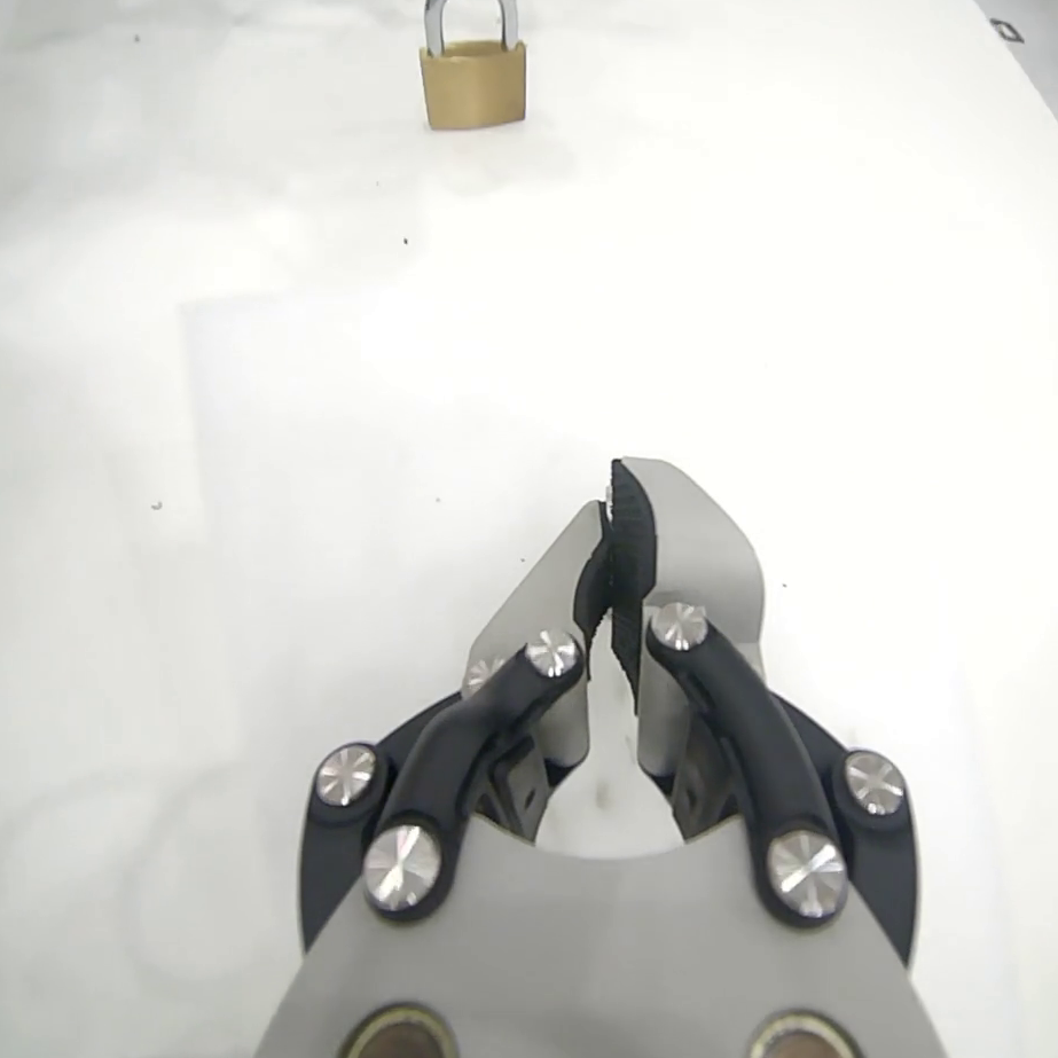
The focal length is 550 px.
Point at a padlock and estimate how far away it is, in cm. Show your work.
Location: (472, 77)
Opposite edges: (424, 46), (525, 46)
Span in pixels = 525 - 424 = 101 px
Physical span ≈ 4.3 cm
Depth = focal length × physical span / span in pixels = 550 × 4.3 / 101 = 23.4 cm
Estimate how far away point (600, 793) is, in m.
0.164
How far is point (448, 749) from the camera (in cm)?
7.1
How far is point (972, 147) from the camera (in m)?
0.309
